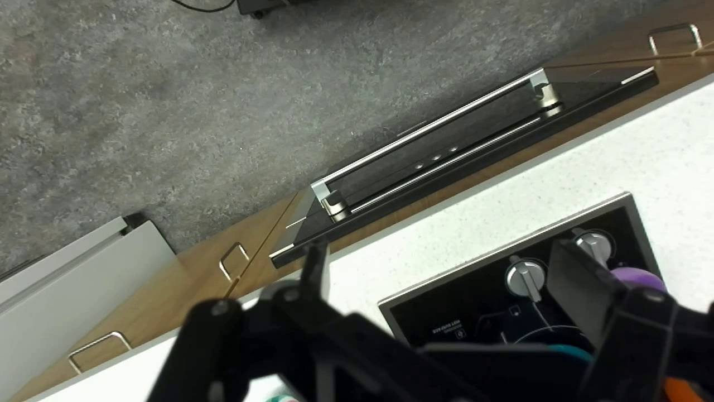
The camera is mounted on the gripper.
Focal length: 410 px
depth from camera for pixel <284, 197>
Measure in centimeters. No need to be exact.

138 centimeters

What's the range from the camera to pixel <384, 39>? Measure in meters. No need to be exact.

1.20 meters

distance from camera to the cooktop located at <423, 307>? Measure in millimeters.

475 millimeters

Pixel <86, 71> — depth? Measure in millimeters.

1300 millimeters

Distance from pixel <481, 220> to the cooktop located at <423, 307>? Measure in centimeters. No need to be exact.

12 centimeters

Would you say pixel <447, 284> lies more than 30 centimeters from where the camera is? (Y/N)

Y

